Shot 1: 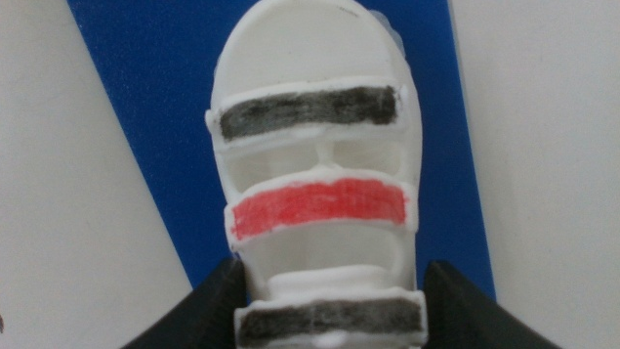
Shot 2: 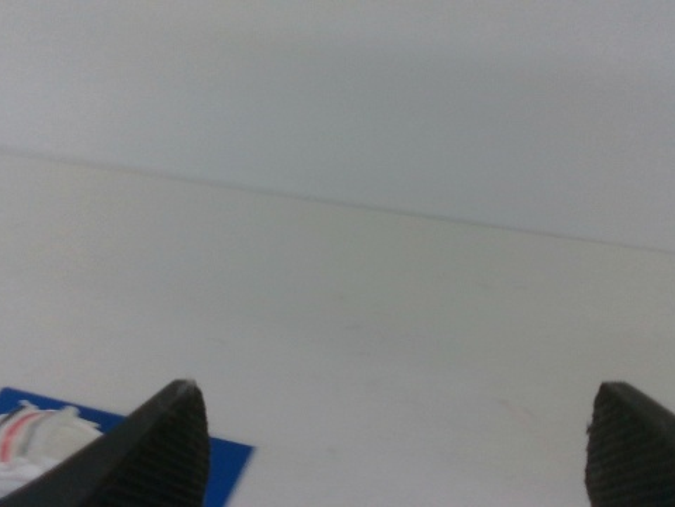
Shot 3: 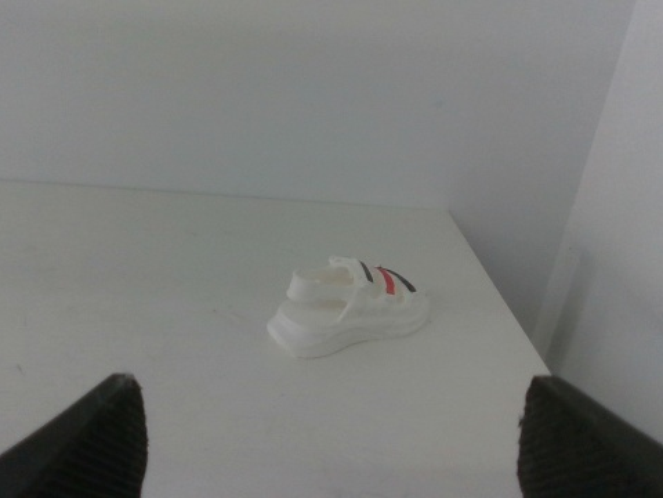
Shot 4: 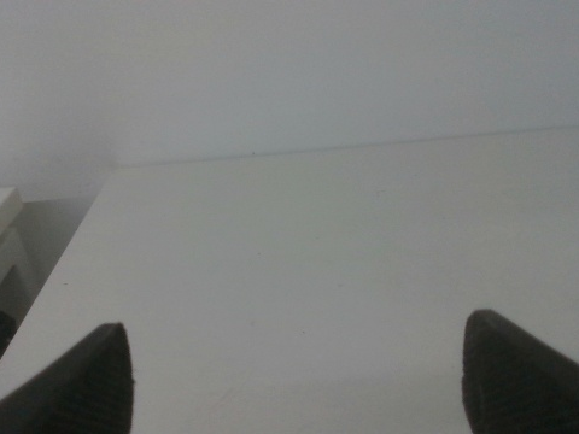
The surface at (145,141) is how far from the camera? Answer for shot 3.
Roughly 607 mm
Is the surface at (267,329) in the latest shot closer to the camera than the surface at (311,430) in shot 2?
Yes
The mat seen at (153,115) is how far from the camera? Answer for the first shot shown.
Roughly 128 mm
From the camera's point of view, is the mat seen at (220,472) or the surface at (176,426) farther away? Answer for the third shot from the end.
The mat seen at (220,472)
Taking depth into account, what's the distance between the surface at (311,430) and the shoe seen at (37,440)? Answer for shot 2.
Roughly 171 mm
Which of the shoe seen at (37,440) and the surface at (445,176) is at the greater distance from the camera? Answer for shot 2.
The surface at (445,176)
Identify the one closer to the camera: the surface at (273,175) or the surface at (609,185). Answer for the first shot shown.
The surface at (273,175)
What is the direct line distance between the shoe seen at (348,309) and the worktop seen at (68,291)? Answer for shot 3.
Roughly 204 mm
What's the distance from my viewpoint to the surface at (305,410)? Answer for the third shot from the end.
Roughly 456 mm
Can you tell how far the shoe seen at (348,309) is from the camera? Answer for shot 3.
Roughly 409 mm
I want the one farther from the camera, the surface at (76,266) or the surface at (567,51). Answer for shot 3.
The surface at (567,51)
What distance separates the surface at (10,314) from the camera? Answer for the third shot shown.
Roughly 407 mm
